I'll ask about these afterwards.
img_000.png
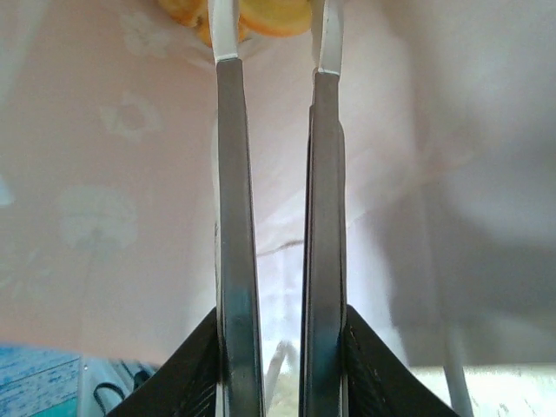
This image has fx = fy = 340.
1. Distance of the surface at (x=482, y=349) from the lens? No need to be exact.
165 mm
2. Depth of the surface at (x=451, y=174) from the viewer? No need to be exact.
172 mm
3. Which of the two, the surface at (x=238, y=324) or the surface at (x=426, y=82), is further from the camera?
The surface at (x=426, y=82)
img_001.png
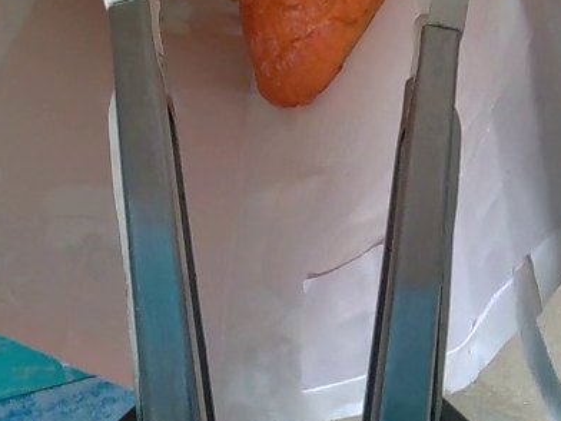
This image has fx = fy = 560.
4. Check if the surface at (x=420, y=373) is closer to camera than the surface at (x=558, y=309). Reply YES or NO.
YES
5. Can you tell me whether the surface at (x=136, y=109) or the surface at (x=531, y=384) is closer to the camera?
The surface at (x=136, y=109)
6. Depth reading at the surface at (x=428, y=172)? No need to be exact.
85 mm
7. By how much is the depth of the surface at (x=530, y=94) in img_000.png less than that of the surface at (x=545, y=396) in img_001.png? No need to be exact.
64 mm
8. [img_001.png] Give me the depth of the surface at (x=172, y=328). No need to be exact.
78 mm
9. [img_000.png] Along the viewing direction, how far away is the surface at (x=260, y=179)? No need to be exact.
262 mm
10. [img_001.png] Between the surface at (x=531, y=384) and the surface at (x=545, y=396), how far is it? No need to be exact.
7 mm
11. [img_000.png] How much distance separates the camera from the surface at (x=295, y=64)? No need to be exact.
235 mm
